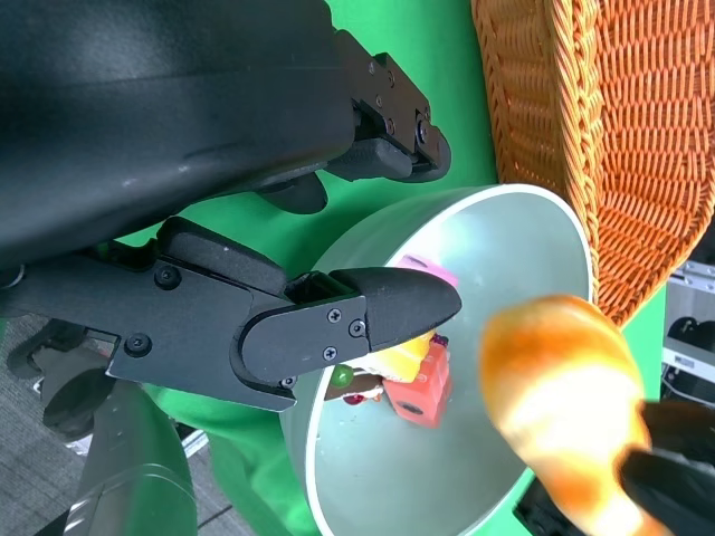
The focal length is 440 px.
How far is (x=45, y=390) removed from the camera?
0.588 meters

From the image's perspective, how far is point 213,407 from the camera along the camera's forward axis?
0.236m

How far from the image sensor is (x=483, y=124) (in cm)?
30.3

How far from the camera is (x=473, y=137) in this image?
300 millimetres

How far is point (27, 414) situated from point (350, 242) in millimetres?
957

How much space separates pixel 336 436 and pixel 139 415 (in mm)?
323

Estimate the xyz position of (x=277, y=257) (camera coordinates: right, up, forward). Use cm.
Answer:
(-4.8, 0.7, 23.9)

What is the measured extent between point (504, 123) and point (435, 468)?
23.4 cm

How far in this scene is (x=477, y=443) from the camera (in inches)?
11.77

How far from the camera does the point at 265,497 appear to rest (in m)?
0.283

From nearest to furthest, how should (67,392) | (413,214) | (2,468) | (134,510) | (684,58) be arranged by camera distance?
1. (413,214)
2. (684,58)
3. (134,510)
4. (67,392)
5. (2,468)

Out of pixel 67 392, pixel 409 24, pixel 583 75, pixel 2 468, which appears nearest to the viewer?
pixel 583 75

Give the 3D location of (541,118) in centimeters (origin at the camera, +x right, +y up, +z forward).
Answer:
(10.3, 8.8, 25.4)

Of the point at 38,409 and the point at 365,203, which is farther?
the point at 38,409

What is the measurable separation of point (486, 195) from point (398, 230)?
0.039 m

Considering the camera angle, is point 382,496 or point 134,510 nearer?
point 382,496

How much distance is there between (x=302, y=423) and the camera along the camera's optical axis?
0.532 ft

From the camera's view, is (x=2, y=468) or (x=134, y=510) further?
(x=2, y=468)

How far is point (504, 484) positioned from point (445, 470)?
0.126 feet

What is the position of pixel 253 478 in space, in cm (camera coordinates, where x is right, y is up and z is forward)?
(-7.0, -12.9, 26.9)

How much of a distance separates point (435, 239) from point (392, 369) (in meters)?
0.094

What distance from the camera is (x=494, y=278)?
29.4 cm

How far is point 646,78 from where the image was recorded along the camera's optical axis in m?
0.335
